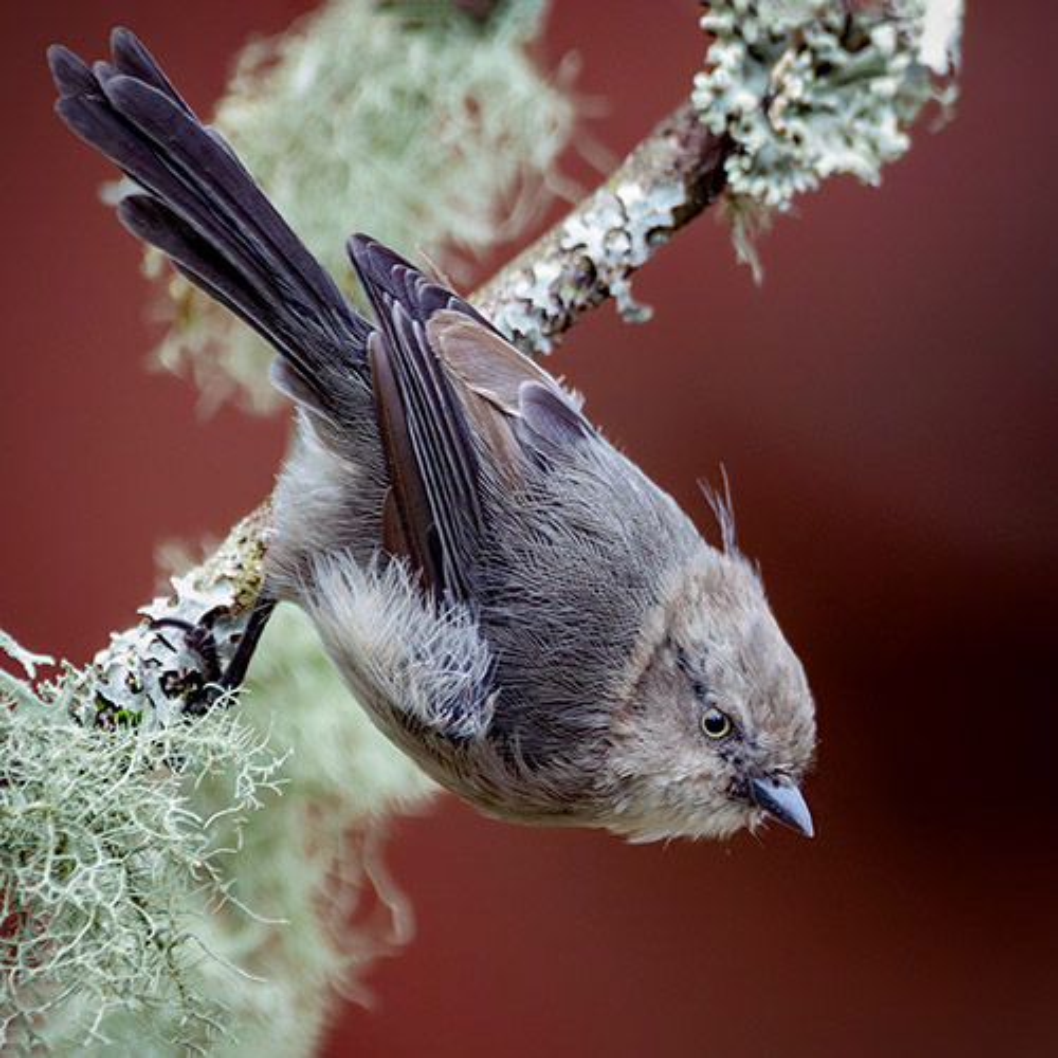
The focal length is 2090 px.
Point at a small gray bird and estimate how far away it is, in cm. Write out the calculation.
Position in the image: (468, 525)
Opposite edges: (56, 49), (735, 830)
Apparent span = √((735 - 56)² + (830 - 49)²) = 1035 px
True span ≈ 9.6 cm
Distance = focal length · true span / apparent span = 2090 · 9.6 / 1035 = 19.4 cm
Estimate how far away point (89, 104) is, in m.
0.180
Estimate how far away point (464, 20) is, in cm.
21.2
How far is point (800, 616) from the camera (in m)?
0.239
